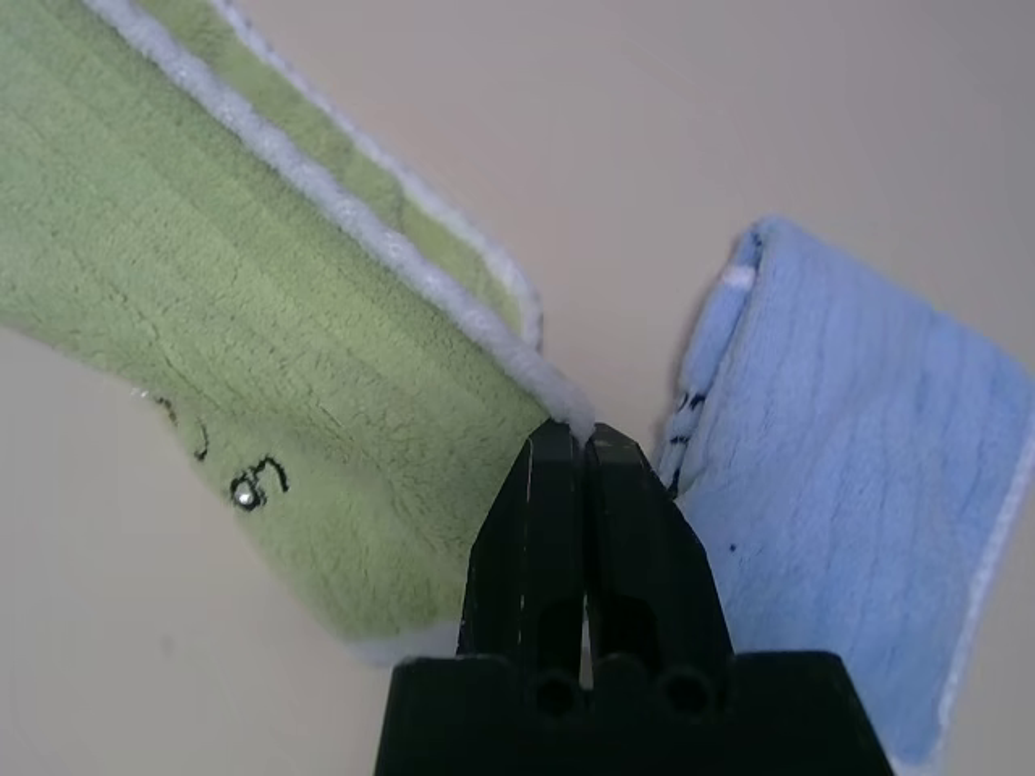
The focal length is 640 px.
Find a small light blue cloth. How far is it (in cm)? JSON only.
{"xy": [846, 456], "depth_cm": 21.0}
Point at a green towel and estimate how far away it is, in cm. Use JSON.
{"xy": [296, 327], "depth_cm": 16.8}
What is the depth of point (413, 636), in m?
0.17
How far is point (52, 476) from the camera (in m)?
0.18
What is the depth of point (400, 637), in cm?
16.9
